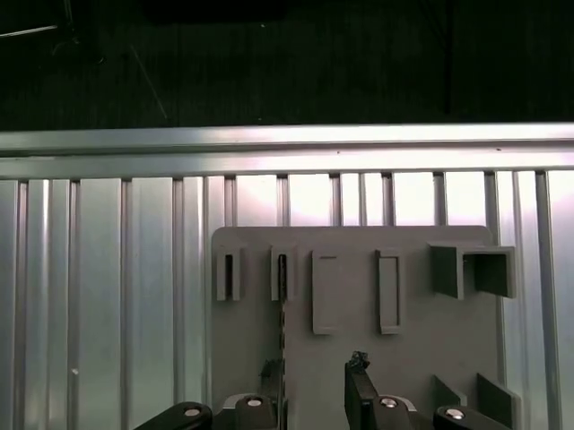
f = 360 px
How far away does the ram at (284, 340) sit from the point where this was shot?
25.6 centimeters.
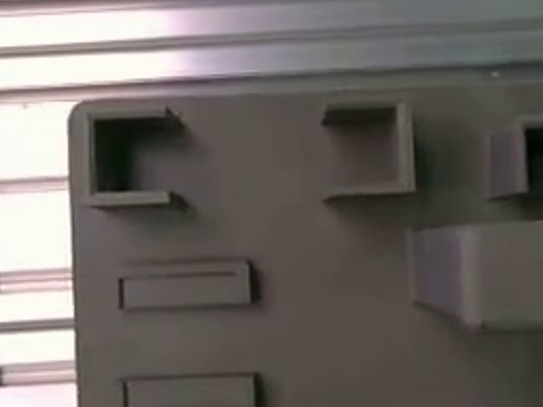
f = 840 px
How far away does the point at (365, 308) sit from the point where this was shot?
35.5 centimeters.
